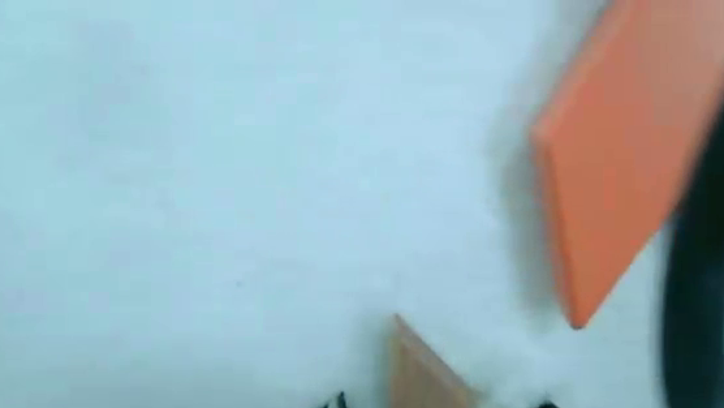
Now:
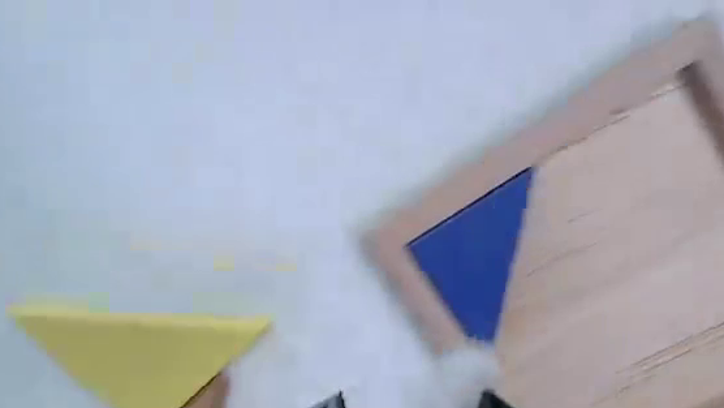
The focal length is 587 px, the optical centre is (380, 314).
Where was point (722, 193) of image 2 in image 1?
out of view
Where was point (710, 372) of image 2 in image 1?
out of view
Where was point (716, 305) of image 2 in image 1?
out of view
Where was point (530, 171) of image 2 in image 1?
out of view
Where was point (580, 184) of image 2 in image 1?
out of view
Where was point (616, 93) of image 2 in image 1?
out of view
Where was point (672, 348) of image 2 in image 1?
out of view
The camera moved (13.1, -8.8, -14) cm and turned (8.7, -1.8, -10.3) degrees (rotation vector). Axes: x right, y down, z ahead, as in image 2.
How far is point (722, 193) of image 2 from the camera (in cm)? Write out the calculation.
Match in image 1: out of view, so can't triangulate
Estimated depth ≈ 18.3 cm
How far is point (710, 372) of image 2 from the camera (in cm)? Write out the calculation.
Match in image 1: out of view, so can't triangulate
Estimated depth ≈ 19.7 cm
